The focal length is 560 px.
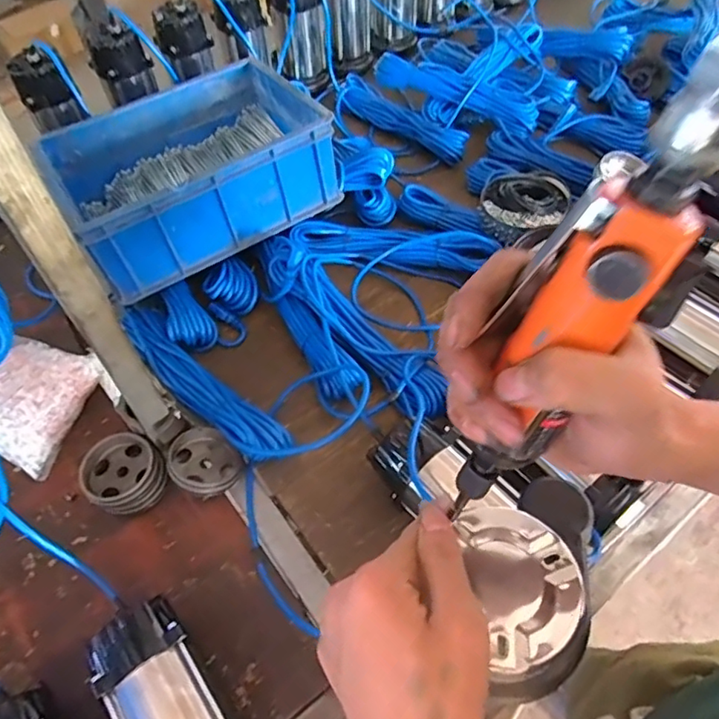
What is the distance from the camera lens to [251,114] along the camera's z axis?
3.354 ft

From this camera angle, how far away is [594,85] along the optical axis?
3.992 ft

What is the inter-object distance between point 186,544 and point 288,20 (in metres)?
1.04

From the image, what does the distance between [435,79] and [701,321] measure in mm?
705

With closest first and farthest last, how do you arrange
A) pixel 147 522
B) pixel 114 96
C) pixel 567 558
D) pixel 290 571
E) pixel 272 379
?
1. pixel 567 558
2. pixel 290 571
3. pixel 147 522
4. pixel 272 379
5. pixel 114 96

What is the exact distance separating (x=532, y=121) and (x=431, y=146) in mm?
206

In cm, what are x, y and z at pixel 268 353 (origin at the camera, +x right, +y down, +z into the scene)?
(-14.2, -1.0, 87.5)

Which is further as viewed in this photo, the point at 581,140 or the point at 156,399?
the point at 581,140

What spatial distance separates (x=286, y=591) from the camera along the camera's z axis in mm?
630

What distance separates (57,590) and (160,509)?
0.14 meters

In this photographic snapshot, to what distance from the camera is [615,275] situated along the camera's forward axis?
0.19 m

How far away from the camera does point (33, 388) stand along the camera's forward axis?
2.538 feet

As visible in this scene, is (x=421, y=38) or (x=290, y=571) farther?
(x=421, y=38)

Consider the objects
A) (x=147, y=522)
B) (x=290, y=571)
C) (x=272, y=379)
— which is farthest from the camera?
(x=272, y=379)

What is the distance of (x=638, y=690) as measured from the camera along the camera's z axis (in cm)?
52.2

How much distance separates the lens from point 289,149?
2.682ft

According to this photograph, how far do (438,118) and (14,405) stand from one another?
931mm

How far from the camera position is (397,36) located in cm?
136.5

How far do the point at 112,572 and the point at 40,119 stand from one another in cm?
80.9

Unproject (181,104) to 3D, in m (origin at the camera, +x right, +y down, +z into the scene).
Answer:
(-0.310, -0.445, 0.976)

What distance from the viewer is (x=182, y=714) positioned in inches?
19.92

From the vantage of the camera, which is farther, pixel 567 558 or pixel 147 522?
pixel 147 522

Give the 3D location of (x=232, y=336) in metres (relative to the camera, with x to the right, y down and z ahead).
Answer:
(-0.197, -0.035, 0.869)
